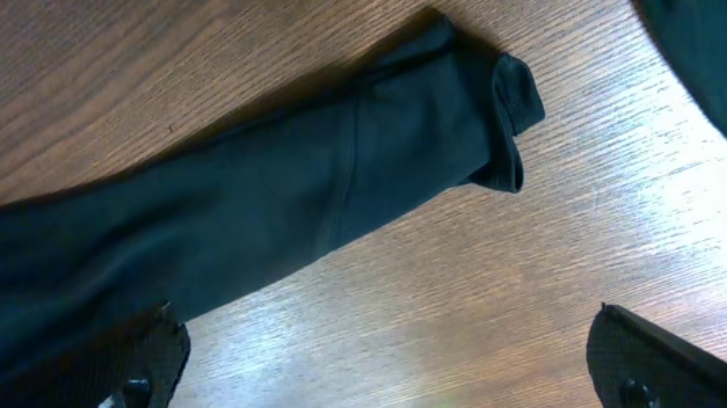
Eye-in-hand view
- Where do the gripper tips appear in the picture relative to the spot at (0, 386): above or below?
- above
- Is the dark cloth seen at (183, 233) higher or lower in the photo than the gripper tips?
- higher
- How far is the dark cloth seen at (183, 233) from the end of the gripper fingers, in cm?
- 17.9 cm
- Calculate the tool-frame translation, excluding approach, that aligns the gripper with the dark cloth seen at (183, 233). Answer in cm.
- left by 11.0 cm and down by 6.1 cm
